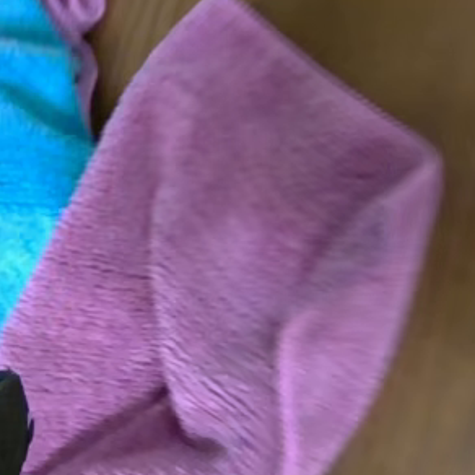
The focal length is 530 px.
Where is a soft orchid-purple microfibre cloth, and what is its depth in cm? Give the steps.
Pixel: (199, 340)
Edges: (60, 220), (380, 381)
Apparent size = √((380 − 60)² + (381 − 220)²) = 358 px
Actual size ≈ 13.1 cm
Depth = focal length × actual size / apparent size = 530 × 13.1 / 358 = 19.4 cm
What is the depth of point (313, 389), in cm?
17.5
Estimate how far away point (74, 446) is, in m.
0.207
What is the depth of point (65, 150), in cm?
21.5
